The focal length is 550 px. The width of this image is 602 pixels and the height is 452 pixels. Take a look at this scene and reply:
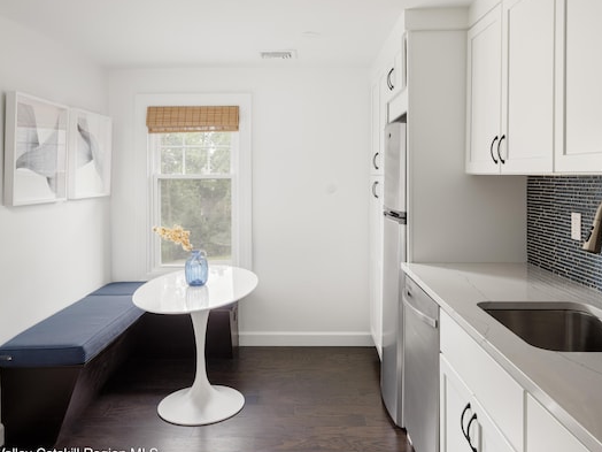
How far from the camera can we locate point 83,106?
4.06 m

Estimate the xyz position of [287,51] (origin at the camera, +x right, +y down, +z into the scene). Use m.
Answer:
(-0.09, -1.25, 3.96)

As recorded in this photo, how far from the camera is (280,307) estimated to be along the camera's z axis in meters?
4.62

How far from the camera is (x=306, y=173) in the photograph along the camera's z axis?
455 cm

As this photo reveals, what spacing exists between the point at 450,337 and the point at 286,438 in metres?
1.34

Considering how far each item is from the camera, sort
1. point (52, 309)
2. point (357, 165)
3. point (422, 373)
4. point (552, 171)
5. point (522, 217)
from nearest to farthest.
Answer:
point (552, 171) → point (422, 373) → point (522, 217) → point (52, 309) → point (357, 165)

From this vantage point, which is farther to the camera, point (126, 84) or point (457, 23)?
point (126, 84)

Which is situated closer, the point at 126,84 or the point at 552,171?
the point at 552,171

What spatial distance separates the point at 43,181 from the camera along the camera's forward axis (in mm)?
3361

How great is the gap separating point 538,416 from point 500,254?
1.84 metres

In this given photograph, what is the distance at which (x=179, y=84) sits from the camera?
14.9 feet

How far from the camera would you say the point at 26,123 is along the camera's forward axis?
3.17m

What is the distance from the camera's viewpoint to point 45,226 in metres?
3.46

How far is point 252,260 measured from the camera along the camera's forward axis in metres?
4.57

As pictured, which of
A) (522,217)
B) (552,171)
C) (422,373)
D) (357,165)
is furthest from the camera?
(357,165)

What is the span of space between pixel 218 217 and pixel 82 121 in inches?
51.3

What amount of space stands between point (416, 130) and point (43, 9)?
212 cm

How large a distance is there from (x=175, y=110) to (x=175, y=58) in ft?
1.53

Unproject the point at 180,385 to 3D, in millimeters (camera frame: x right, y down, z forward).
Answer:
(-819, 1091, 3771)

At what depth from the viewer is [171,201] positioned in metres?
4.64

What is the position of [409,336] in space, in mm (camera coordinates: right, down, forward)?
(545, 554, 2751)

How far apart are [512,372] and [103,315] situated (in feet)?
9.00

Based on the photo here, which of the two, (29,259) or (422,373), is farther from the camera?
(29,259)
